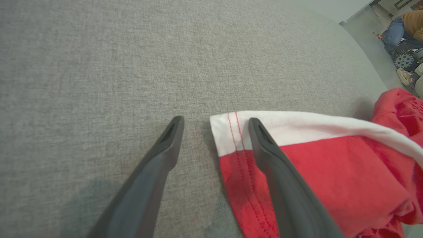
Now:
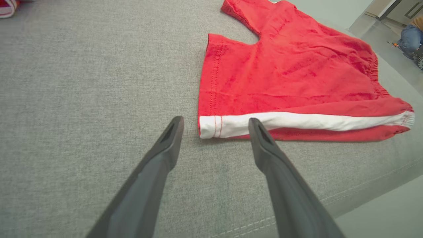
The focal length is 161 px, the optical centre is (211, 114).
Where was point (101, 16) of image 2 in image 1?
out of view
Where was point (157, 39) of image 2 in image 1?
out of view
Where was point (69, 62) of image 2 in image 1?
out of view
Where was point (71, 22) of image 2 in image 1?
out of view
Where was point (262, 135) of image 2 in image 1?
on the gripper
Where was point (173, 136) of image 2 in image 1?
on the gripper
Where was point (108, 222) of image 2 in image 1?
on the gripper
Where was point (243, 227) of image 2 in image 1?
out of view
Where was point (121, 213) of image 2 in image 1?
on the gripper
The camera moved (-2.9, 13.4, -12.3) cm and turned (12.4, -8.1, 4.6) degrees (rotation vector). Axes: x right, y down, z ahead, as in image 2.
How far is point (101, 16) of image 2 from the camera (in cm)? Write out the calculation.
Match in image 1: out of view, so can't triangulate
Depth by eye ≈ 18.5 cm
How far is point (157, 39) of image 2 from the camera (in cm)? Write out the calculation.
Match in image 1: out of view, so can't triangulate
Depth by eye ≈ 18.6 cm
